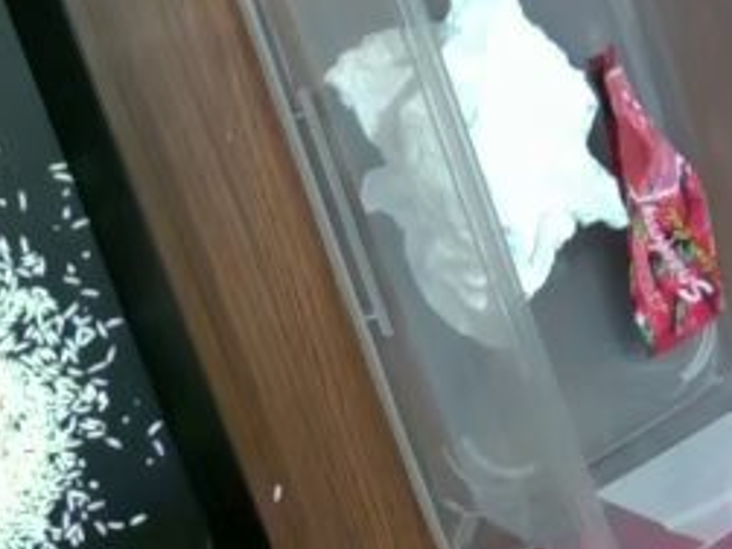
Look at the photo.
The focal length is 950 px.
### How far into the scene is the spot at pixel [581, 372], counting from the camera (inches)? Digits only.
17.2

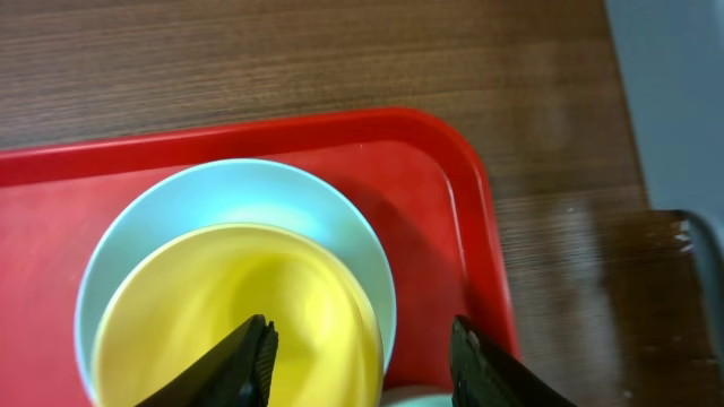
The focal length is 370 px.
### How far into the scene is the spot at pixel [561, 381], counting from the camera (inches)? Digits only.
7.7

